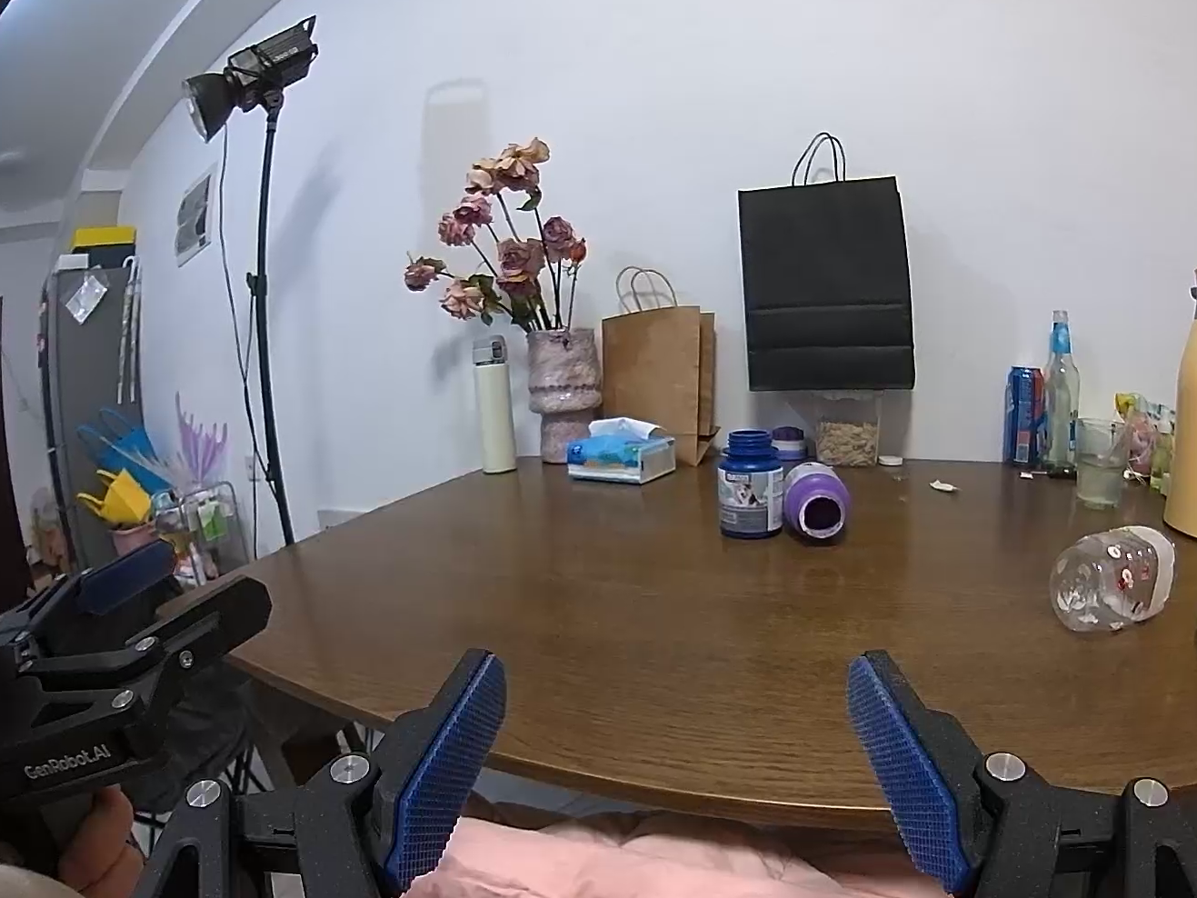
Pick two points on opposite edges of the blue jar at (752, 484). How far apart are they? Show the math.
True span ≈ 6.0 cm
Edge pixels: (717, 484), (783, 484)
Span in pixels = 783 - 717 = 66 px
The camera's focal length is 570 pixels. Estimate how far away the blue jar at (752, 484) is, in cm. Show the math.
Depth = focal length × true span / span in pixels = 570 × 6.0 / 66 = 51.8 cm
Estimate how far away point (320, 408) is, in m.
1.215
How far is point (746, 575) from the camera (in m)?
0.422
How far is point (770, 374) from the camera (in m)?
0.804
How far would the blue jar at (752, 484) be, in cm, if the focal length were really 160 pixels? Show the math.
Depth = focal length × true span / span in pixels = 160 × 6.0 / 66 = 14.5 cm
